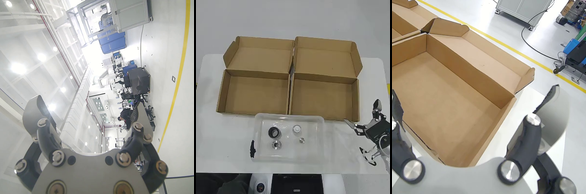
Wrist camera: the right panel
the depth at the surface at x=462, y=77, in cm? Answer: 39.6 centimeters.
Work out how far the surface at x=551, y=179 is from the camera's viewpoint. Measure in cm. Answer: 8.4 centimeters.
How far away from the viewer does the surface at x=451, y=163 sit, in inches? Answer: 10.4 inches.
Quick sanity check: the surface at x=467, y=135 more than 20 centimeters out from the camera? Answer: Yes.
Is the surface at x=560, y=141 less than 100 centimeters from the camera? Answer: Yes.
